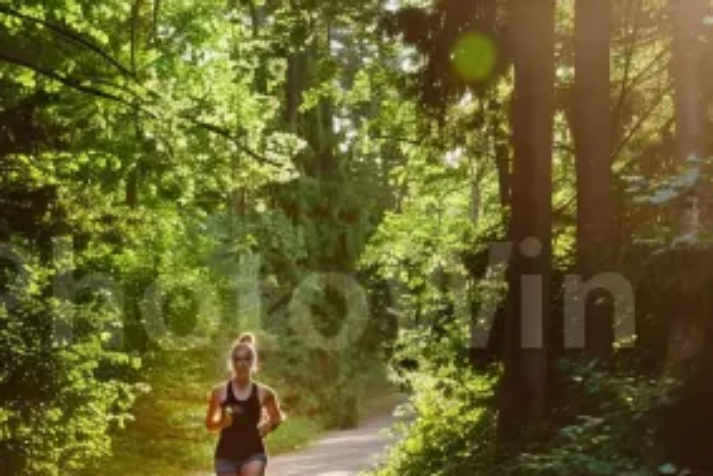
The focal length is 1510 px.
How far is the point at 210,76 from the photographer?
2903cm

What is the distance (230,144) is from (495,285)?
4.47m

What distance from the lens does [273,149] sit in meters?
21.3

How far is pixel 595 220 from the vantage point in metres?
18.1

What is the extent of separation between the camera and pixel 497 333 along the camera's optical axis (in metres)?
19.5

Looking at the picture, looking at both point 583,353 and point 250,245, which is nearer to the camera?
point 583,353

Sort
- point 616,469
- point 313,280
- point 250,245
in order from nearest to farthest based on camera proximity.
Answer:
point 616,469, point 250,245, point 313,280

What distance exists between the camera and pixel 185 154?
1964cm

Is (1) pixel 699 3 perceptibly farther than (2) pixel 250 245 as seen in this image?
No

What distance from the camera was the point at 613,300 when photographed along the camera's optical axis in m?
18.1

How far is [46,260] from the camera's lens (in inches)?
807

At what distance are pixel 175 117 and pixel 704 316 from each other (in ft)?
36.7

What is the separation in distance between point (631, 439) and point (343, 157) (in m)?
41.5

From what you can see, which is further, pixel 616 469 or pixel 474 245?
pixel 474 245

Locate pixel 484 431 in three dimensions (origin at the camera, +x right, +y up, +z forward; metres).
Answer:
(1.60, -2.42, 18.81)

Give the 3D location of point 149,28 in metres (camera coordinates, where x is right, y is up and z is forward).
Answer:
(-3.27, 3.30, 23.86)

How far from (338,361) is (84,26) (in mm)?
27170

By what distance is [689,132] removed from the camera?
68.8 feet

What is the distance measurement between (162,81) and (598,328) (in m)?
10.6

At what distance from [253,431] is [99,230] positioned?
7.94 meters

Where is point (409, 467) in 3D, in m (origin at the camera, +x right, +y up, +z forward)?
(0.70, -3.04, 19.96)

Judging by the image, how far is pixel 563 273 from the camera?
19098mm

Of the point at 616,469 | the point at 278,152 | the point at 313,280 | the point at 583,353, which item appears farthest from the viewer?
the point at 313,280
